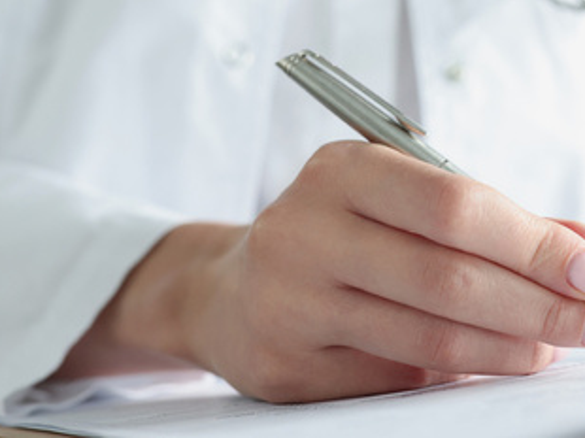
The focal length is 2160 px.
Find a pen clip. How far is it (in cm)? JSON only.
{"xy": [365, 93], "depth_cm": 59.7}
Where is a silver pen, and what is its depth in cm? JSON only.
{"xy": [412, 142], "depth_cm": 59.3}
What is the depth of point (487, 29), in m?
0.829
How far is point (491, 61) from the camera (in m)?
0.830
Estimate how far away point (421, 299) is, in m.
0.581
